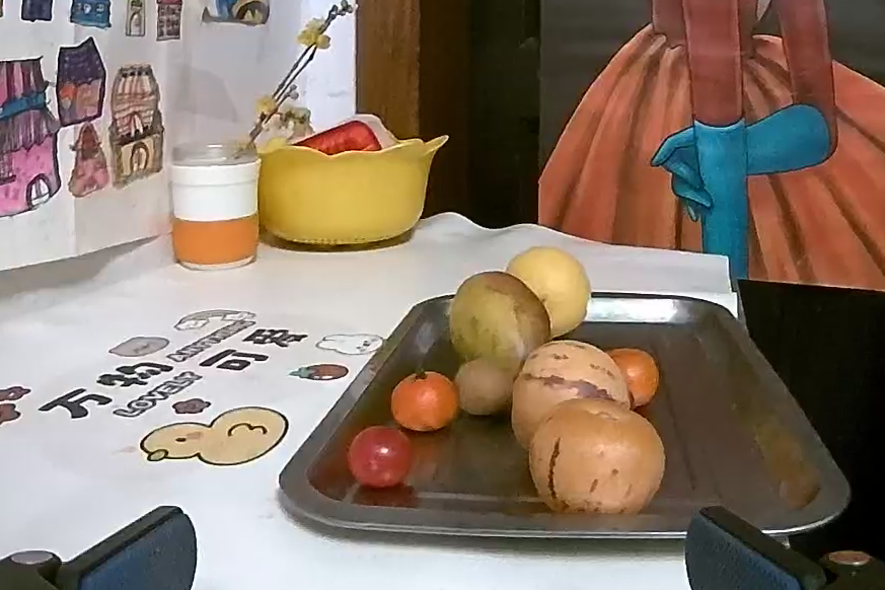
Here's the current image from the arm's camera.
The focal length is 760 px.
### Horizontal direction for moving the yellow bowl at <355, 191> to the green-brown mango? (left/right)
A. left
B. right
B

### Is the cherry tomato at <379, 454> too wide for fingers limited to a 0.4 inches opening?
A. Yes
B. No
A

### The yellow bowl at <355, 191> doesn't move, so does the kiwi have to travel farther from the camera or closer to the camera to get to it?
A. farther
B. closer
A

